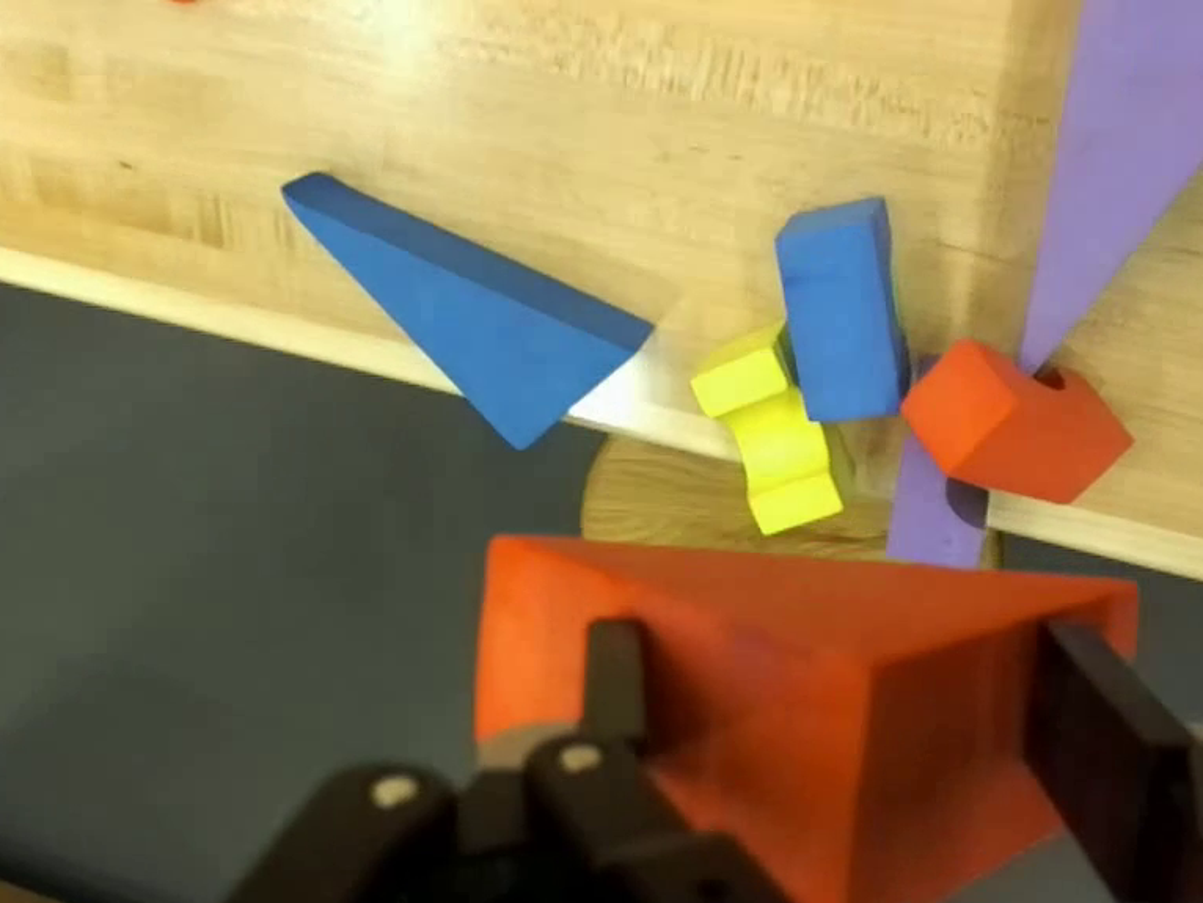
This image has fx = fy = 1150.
[request] Looking at the picture, what's the actual width of the orange block at column 1021, row 434 (cm)?
[reply] That'd be about 4.2 centimetres.
